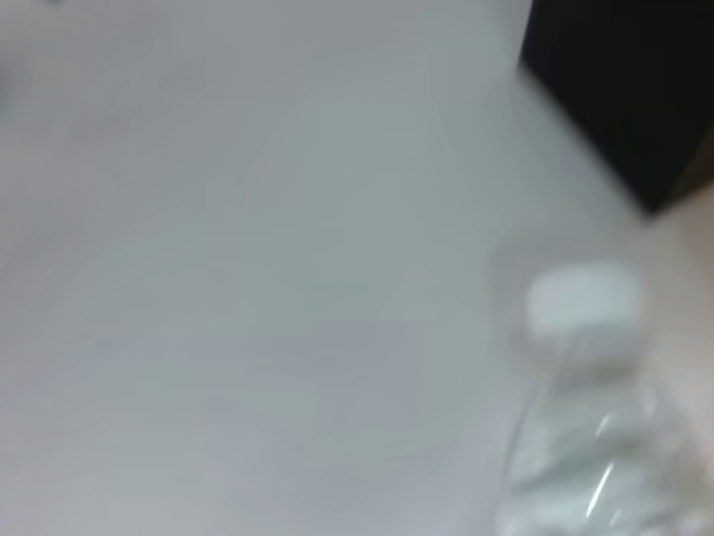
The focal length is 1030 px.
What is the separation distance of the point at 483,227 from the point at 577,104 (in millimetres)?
48

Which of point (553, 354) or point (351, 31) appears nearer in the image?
point (553, 354)

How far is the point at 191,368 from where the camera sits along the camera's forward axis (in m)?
0.30

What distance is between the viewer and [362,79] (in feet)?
1.11

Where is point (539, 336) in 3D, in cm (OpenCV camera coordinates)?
(5.2, 1.9, 29.1)

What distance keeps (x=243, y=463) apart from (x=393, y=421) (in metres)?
0.04

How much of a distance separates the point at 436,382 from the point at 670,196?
0.09 m

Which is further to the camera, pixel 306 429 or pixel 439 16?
pixel 439 16

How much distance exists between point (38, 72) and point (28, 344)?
92mm

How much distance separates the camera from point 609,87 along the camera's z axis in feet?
0.97

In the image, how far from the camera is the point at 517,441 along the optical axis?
0.29 m

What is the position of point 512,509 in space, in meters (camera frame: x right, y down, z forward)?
(0.041, 0.064, 0.271)

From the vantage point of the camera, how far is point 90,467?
0.961 ft

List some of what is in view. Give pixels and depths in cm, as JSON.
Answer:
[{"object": "bottle", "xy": [614, 519], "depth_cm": 25.0}]

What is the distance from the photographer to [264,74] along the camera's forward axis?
1.120ft

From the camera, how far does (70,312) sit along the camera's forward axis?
0.31 metres

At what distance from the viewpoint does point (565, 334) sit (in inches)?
11.17
